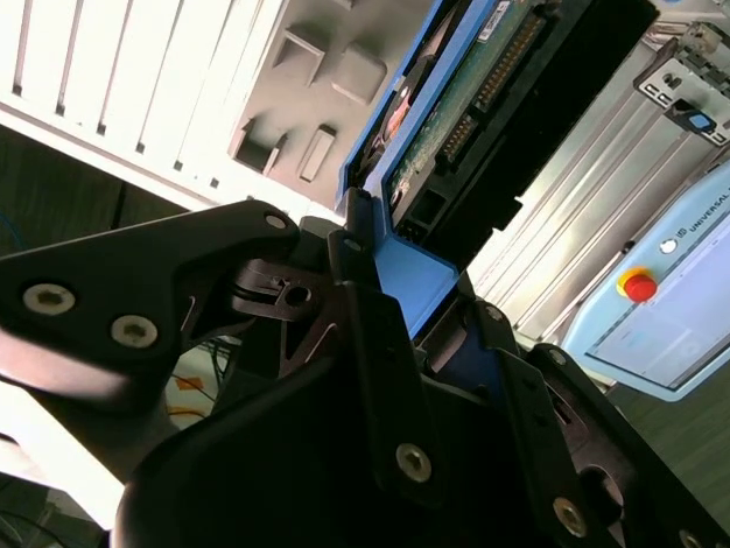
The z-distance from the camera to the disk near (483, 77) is 0.12 m.
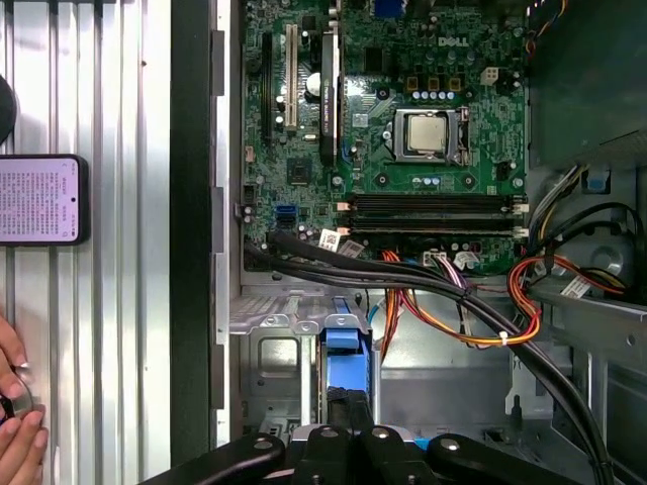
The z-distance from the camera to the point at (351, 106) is 0.34 m.
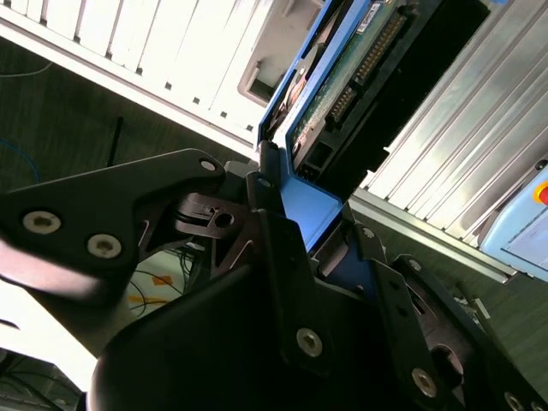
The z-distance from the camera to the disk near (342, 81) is 0.13 m.
